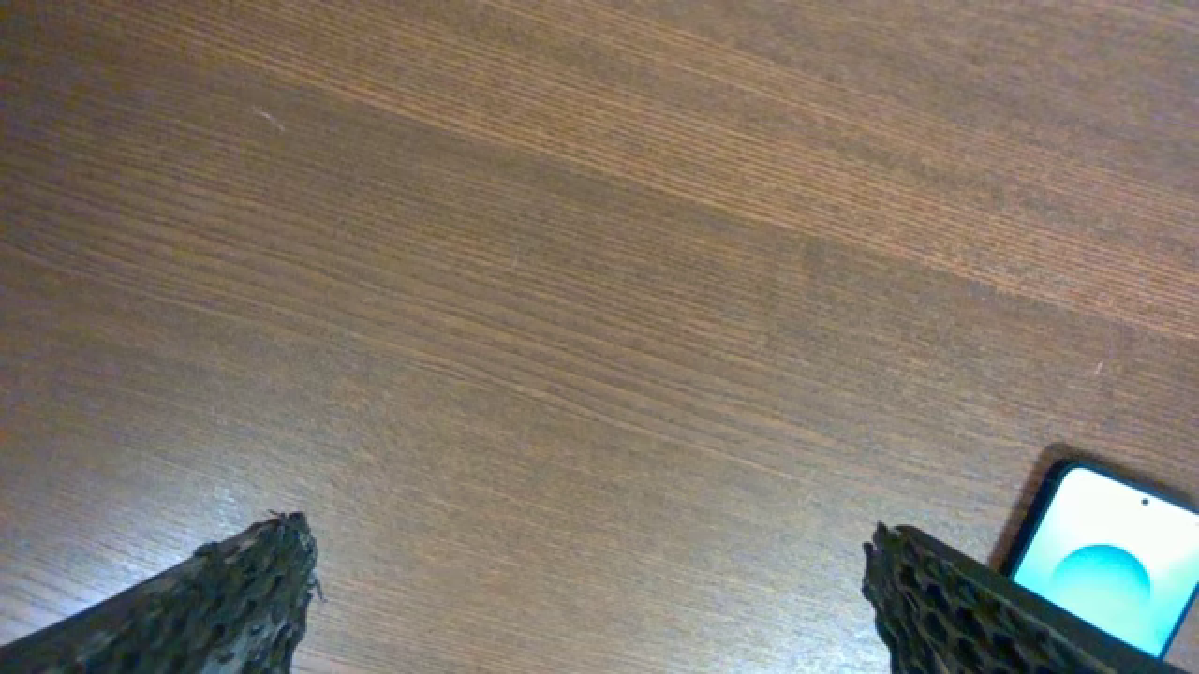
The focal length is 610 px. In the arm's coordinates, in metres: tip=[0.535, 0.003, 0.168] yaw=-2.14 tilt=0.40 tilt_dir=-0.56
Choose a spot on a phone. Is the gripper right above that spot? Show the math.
Phone: pixel (1106, 551)
Going straight down, the gripper lands at: (598, 392)
Error right in the picture ≈ 0.224 m
Error up in the picture ≈ -0.066 m
Picture right, in the arm's axes = (cos(yaw), sin(yaw)) = (cos(-2.14), sin(-2.14)) = (-0.539, -0.842)
Picture up, in the arm's axes = (-sin(yaw), cos(yaw)) = (0.842, -0.539)
Move = error right × picture right + error up × picture up = 0.224 × (-0.539, -0.842) + (-0.066) × (0.842, -0.539) = (-0.176, -0.153) m
Goal = tip + move = (0.535, 0.003) + (-0.176, -0.153) = (0.359, -0.150) m
Length of the move = √((-0.176)² + (-0.153)²) = 0.233 m
Lined up (within 0.02 m)? 0.233 ≥ 0.02, so no
